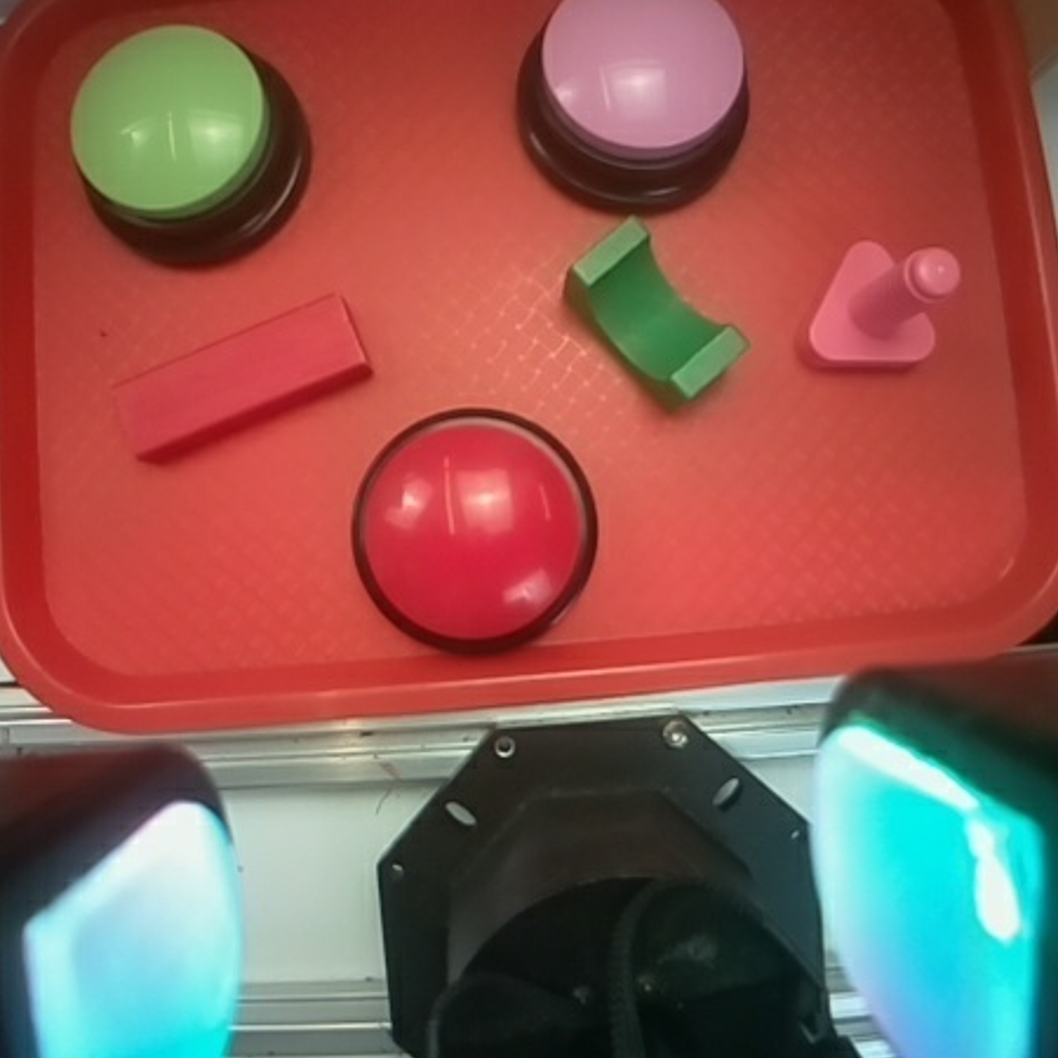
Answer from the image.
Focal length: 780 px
### If every pixel's x is replaced by image width minus x, does the red block at (243, 372) then sit to the left or right of the pink bolt at (882, 309)?
right

### Bucketing x into two bins where bin 0 is the right half, which does the pink bolt at (882, 309) fall in, column 1 or column 0?
column 0

### Picture a shutter sliding up over the image from the bottom. Which gets covered first: the red block at (243, 372) or the pink-domed button at (635, 81)?
the red block

### If the red block at (243, 372) drifted to the right in the image and the green arch block at (654, 309) didn't move, would the two get closer horizontally?
yes

### Sweeping a ruler's edge bottom-to-top across the picture, which object does it meet first, the pink-domed button at (635, 81) or the red block at (243, 372)?
the red block

### To swap the places of the green arch block at (654, 309) and the red button at (476, 525), which way in the image must the red button at (476, 525) move, left or right?
right

